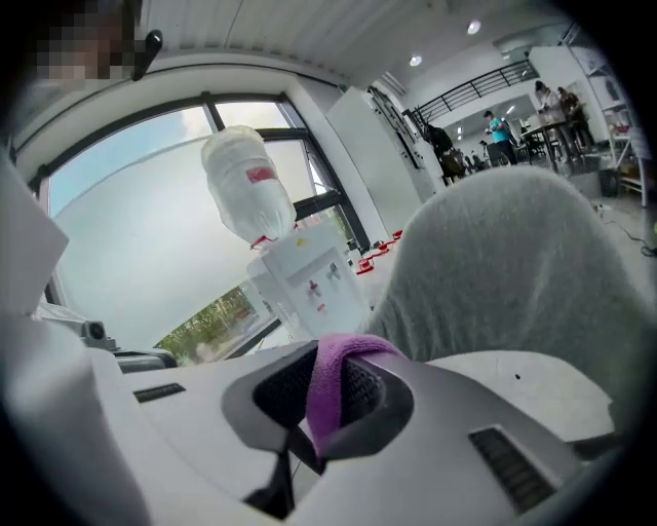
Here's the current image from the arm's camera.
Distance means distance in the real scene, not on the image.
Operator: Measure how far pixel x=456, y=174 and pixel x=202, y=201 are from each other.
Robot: ~3282 millimetres
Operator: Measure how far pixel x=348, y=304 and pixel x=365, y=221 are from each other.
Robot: ~1188 millimetres
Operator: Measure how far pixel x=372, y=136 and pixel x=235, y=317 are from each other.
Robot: ~1835 millimetres
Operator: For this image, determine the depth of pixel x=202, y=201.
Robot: ~897 millimetres
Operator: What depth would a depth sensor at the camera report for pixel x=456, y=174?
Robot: ~1818 millimetres
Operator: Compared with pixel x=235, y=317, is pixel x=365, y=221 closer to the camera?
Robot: nope
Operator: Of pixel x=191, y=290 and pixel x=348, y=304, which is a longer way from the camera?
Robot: pixel x=191, y=290
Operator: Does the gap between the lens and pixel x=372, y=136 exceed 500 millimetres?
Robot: yep
